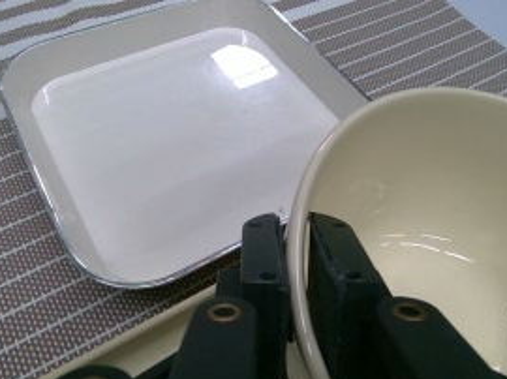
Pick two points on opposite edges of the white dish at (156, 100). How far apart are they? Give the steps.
Real size ≈ 14.9 cm
Edges: (42, 190), (327, 63)
Size in pixels = √((327 - 42)² + (190 - 63)²) = 312 px
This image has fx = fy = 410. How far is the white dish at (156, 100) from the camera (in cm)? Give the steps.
Depth = focal length × real size / size in pixels = 410 × 14.9 / 312 = 19.6 cm
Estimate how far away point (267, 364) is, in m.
0.075
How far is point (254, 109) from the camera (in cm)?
21.0
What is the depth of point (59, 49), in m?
0.208
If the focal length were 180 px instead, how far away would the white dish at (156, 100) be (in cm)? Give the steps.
Depth = focal length × real size / size in pixels = 180 × 14.9 / 312 = 8.6 cm
